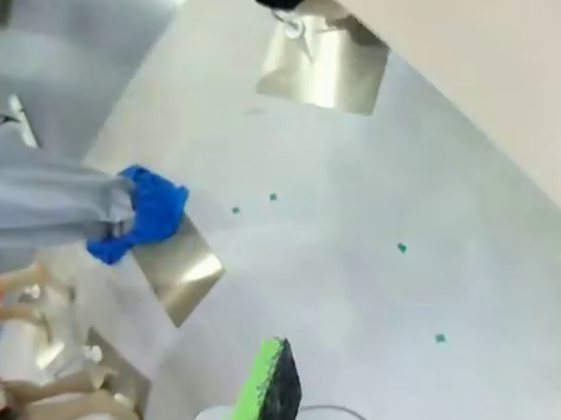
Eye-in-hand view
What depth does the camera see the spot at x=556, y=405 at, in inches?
38.1 inches
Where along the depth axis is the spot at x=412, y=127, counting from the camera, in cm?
121.1 centimetres
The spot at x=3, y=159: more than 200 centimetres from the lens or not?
no
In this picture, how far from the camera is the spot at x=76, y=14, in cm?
222.4 centimetres
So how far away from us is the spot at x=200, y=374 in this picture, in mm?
1581 millimetres
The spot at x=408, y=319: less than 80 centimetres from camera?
no
